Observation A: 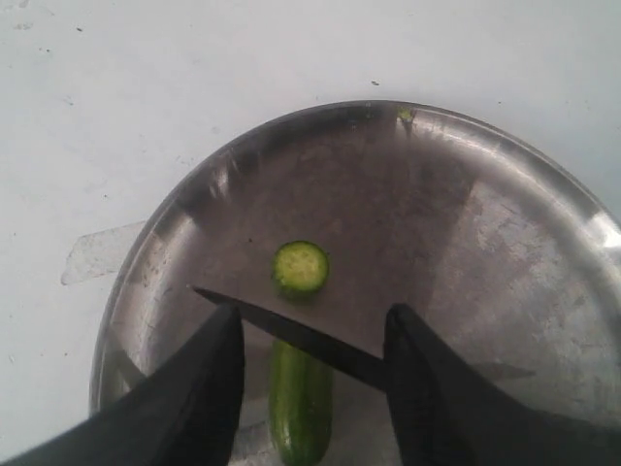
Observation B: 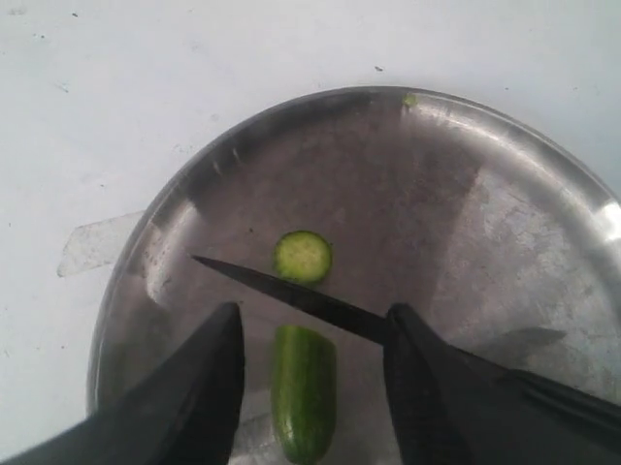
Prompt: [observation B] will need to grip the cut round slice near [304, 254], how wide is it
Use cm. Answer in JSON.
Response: {"value_cm": 2.5}

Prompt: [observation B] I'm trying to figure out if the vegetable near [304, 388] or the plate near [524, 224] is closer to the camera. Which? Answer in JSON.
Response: {"value": "vegetable"}

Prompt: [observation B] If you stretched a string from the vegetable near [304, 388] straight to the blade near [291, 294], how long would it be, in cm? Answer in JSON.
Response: {"value_cm": 4.5}

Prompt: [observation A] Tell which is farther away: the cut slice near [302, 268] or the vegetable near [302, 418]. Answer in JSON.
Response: {"value": "cut slice"}

